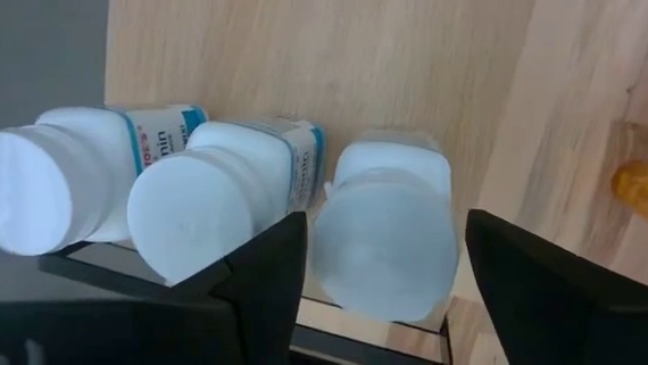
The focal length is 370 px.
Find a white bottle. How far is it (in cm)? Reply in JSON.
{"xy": [65, 162], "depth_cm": 11.0}
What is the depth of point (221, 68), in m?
0.33
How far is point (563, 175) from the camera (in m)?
0.30
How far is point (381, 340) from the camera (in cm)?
35.5
